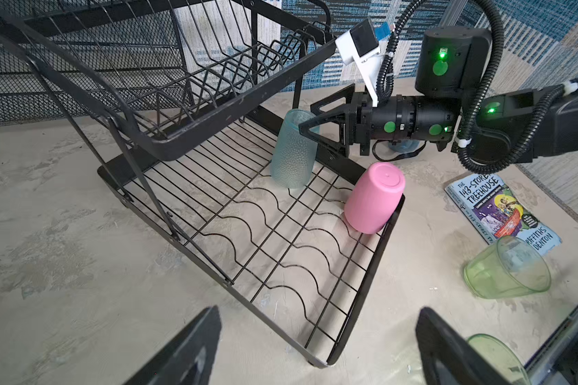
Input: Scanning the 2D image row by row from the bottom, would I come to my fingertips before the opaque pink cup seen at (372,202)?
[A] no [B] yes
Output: [B] yes
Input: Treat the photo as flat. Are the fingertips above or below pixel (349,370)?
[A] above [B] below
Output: [A] above
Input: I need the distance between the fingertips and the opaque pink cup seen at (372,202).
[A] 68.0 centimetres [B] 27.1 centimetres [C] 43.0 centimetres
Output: [B] 27.1 centimetres
